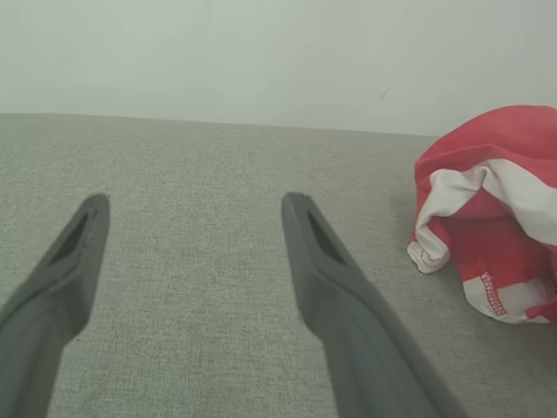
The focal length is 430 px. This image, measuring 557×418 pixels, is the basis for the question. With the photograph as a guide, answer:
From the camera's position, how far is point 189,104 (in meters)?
0.635

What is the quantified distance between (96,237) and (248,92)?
58.3 cm

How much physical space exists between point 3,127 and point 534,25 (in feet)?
2.355

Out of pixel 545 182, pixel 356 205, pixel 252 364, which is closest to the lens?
pixel 252 364

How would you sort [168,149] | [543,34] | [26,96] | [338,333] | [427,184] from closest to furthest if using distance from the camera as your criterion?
[338,333] → [427,184] → [168,149] → [26,96] → [543,34]

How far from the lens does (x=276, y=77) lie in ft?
2.100

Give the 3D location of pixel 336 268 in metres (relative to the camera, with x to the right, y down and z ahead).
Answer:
(0.011, 0.011, 0.087)

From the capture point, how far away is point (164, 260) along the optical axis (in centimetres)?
26.7

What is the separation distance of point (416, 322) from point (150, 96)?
500 millimetres

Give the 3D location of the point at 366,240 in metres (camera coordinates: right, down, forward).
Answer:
(0.059, 0.021, 0.317)

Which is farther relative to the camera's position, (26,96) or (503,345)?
(26,96)

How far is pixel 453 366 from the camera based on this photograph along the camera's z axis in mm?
250

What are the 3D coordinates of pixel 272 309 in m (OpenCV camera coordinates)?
(-0.005, 0.058, 0.253)

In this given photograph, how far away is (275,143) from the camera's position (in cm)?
43.8

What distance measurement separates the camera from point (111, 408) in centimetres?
19.3

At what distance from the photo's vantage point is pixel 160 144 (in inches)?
15.78

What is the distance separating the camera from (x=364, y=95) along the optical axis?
67.7 cm

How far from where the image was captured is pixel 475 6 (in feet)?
2.092

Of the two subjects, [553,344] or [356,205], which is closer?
[553,344]

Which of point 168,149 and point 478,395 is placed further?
point 168,149

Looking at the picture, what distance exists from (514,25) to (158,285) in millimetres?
649

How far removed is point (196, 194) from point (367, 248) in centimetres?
13.0

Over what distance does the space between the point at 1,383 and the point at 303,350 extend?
0.194 meters
